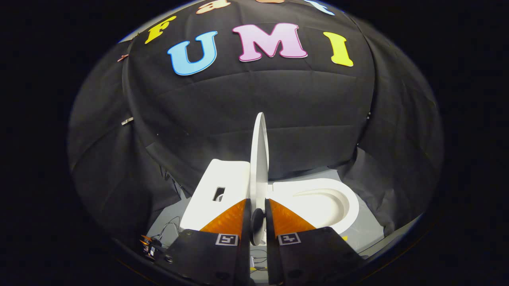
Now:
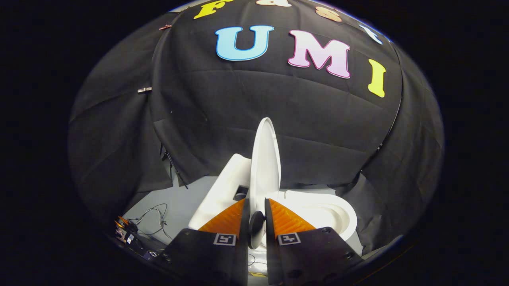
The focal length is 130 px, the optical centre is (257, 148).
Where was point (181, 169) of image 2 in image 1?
[183, 182]
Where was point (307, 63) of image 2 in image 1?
[258, 55]
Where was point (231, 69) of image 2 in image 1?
[192, 83]
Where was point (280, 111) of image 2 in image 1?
[249, 108]
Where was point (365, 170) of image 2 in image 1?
[361, 143]
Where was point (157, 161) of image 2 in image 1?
[159, 180]
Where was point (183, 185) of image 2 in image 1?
[190, 196]
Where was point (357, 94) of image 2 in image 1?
[322, 70]
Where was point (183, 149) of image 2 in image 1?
[179, 164]
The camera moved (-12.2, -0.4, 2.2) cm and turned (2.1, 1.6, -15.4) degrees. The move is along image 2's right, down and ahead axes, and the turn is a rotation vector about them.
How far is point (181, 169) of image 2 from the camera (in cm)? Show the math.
Same point in image 1: (183, 182)
Lens distortion: too large to triangulate
Depth ~ 95.0 cm
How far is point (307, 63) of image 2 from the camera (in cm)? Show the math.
Same point in image 1: (258, 55)
Lens distortion: too large to triangulate
Depth ~ 48.3 cm
